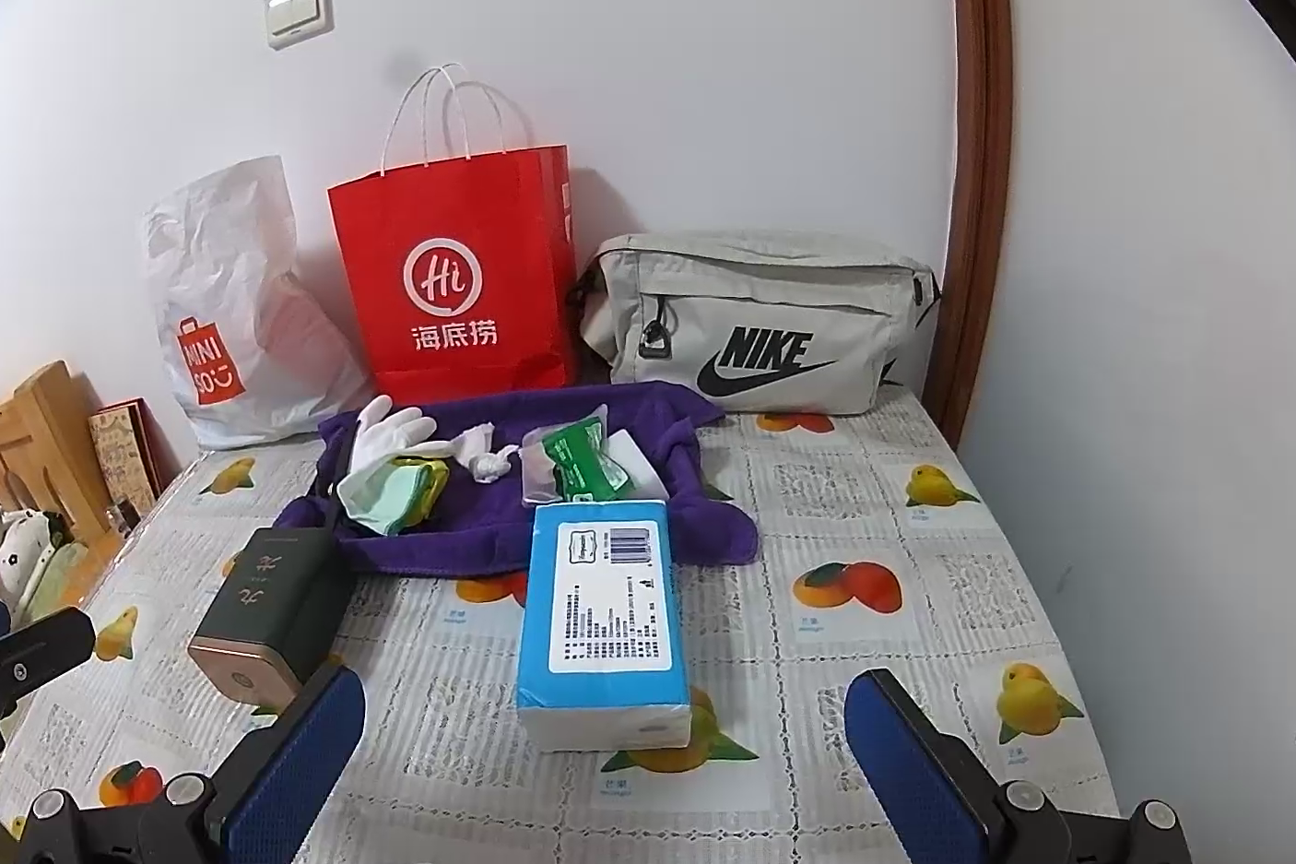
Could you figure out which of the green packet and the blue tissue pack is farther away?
green packet
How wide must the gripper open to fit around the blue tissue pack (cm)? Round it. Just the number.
9
